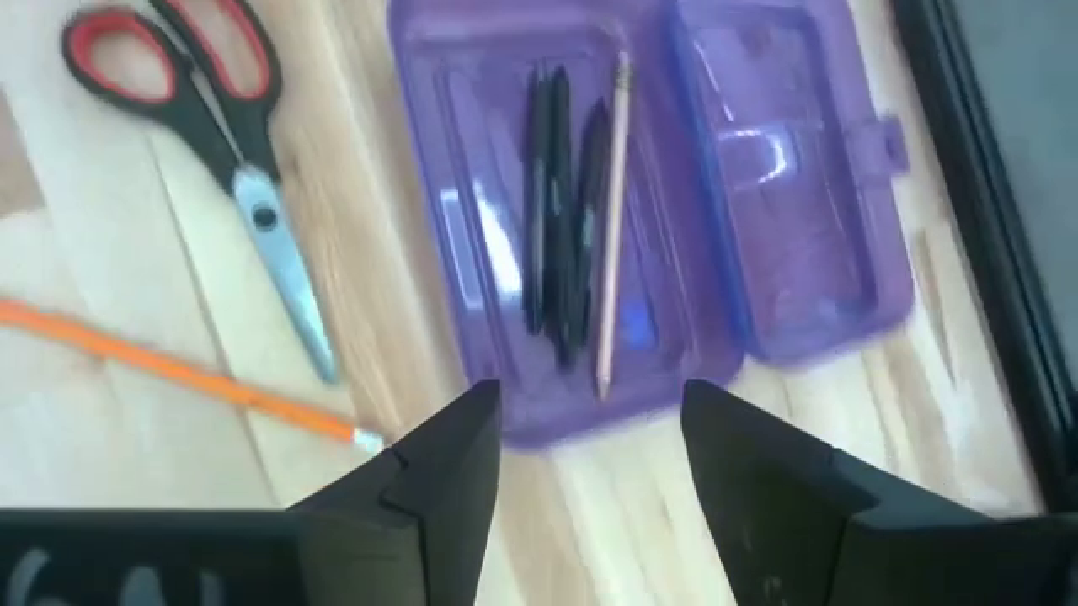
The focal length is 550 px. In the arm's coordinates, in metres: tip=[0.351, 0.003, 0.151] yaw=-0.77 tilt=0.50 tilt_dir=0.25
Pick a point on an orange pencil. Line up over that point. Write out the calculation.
Orange pencil: pixel (46, 325)
Going straight down, the gripper lands at: (471, 363)
Gap right in the image ≈ -0.172 m
Gap up in the image ≈ 0.016 m
Image right, in the arm's axes = (cos(yaw), sin(yaw)) = (cos(-0.77), sin(-0.77)) = (0.718, -0.696)
Image up, in the arm's axes = (-sin(yaw), cos(yaw)) = (0.696, 0.718)
Move = gap right × image right + gap up × image up = -0.172 × (0.718, -0.696) + 0.016 × (0.696, 0.718) = (-0.112, 0.131) m
Goal = tip + move = (0.351, 0.003) + (-0.112, 0.131) = (0.239, 0.134) m
Length of the move = √((-0.112)² + 0.131²) = 0.172 m
Lined up to begin with (within 0.02 m)? 0.172 ≥ 0.02, so no
